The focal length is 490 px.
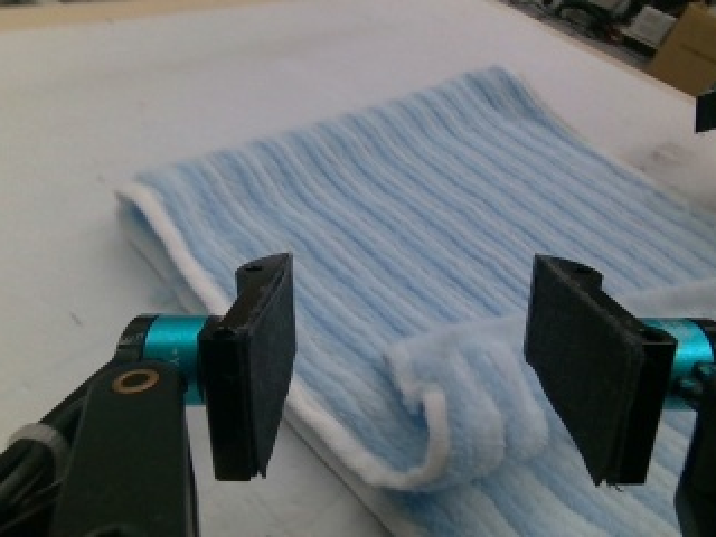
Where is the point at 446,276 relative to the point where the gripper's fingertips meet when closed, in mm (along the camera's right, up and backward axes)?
(26, 4, -90)

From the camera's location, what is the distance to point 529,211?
252 mm

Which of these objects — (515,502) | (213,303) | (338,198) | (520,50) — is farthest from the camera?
(520,50)

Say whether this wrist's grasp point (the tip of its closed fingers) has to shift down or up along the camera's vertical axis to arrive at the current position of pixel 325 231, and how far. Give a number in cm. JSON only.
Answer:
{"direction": "up", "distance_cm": 2.3}

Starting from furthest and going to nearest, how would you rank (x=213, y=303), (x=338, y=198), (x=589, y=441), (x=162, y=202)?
(x=338, y=198), (x=162, y=202), (x=213, y=303), (x=589, y=441)

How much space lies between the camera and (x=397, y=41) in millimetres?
378

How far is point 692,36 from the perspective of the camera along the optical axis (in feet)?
7.842

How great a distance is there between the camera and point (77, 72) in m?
0.248

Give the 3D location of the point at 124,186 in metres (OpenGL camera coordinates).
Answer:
(-0.091, 0.032, -0.189)

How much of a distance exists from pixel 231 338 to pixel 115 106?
0.210 meters

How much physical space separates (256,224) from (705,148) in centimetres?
36.6

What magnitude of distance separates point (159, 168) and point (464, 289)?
0.135m

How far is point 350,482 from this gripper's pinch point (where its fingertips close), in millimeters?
58

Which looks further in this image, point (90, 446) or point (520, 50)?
point (520, 50)

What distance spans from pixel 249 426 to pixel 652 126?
42.0cm

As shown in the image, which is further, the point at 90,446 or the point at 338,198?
the point at 338,198

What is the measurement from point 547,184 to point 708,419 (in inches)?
9.03

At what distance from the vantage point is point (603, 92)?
1.335 ft

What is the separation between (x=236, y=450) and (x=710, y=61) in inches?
122.59

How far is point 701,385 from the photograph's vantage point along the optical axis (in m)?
0.070

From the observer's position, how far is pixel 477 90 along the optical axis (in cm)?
31.7

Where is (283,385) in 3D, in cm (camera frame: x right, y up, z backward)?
(-1.4, -2.1, -8.9)

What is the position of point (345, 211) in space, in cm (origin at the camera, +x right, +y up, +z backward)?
(-0.5, 2.6, -21.8)

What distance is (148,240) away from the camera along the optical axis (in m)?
0.179

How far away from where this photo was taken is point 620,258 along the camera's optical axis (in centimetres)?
23.7

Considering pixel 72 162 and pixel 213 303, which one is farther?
pixel 72 162

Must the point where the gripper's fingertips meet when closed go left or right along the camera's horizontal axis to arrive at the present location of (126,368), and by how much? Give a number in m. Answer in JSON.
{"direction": "left", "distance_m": 0.045}
